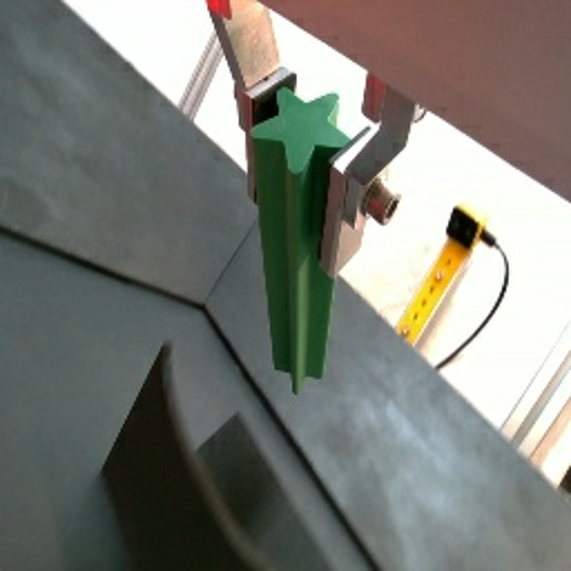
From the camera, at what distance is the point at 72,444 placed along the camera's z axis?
0.211 m

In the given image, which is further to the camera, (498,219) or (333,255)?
(498,219)

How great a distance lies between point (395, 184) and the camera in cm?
62.3

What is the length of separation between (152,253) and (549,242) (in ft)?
1.821

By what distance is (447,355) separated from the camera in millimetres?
547

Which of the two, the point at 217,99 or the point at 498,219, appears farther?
the point at 217,99

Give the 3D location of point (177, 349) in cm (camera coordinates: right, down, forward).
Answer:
(-11.2, 5.1, 38.6)

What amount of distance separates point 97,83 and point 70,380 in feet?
0.913

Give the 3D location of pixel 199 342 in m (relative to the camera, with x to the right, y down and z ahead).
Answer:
(-0.099, 0.051, 0.436)

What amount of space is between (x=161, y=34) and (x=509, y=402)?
1046 mm

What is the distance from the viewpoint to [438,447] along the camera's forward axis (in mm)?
393

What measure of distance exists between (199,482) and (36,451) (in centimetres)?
9.9

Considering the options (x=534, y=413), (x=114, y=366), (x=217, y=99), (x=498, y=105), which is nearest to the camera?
(x=498, y=105)

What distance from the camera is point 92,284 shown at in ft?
1.182

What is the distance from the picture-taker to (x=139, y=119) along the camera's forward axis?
0.442 metres

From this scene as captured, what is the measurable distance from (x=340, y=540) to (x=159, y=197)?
1.206 feet

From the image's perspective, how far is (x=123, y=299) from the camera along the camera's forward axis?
38.2 cm

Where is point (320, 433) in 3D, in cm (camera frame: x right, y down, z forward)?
(4.7, 12.5, 39.8)

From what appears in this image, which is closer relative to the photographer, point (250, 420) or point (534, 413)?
point (250, 420)

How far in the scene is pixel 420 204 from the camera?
1.957 ft

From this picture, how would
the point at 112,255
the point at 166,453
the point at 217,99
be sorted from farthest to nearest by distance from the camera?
1. the point at 217,99
2. the point at 112,255
3. the point at 166,453

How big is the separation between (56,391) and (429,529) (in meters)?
0.344

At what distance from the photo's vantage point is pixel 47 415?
0.214 metres
